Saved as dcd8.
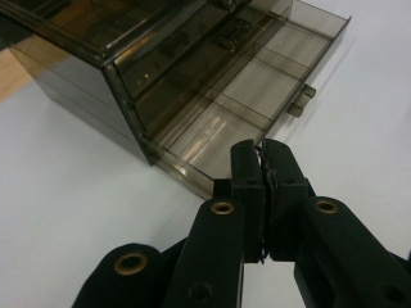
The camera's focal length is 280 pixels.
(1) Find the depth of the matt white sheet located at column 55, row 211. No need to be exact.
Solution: about 22 centimeters
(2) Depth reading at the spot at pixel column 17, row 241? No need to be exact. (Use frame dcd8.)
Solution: about 21 centimeters
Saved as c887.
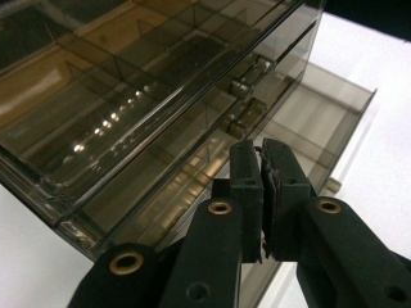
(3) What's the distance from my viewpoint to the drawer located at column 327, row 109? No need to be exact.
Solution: about 25 centimeters
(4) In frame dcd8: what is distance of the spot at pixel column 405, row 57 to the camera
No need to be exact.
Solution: about 27 centimeters
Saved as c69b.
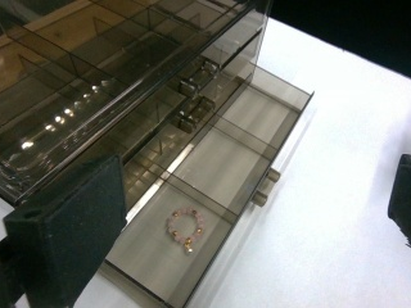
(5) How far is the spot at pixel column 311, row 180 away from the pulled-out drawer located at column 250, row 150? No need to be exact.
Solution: about 6 centimeters
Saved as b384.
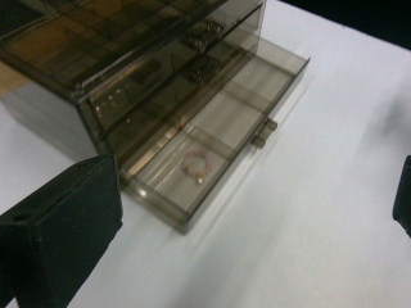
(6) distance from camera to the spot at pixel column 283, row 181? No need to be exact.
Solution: about 25 centimeters
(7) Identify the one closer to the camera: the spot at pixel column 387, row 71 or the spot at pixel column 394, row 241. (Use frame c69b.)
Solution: the spot at pixel column 394, row 241
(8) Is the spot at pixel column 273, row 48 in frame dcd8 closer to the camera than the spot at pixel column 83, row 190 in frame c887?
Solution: no
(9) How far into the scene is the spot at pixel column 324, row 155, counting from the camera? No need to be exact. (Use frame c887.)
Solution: about 22 centimeters
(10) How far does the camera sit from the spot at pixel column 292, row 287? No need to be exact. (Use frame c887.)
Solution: about 17 centimeters
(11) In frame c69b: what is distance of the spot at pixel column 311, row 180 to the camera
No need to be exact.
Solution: about 24 centimeters
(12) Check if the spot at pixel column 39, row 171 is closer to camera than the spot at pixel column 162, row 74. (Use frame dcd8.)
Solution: no
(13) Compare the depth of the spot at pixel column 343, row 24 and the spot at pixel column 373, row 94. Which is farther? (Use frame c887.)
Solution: the spot at pixel column 343, row 24
